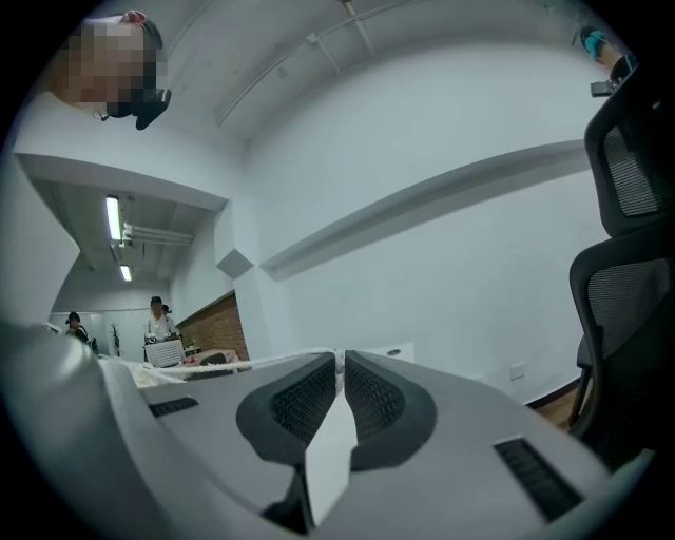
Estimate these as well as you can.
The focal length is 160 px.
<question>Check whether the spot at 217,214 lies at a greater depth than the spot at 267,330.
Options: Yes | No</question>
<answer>Yes</answer>
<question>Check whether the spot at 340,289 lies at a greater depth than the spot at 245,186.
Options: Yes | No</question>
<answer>No</answer>
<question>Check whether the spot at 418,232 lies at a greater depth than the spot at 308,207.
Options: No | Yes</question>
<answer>No</answer>
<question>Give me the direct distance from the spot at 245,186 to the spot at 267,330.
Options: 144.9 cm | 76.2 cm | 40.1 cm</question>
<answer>144.9 cm</answer>
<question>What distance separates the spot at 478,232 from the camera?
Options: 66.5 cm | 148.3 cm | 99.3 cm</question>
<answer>66.5 cm</answer>
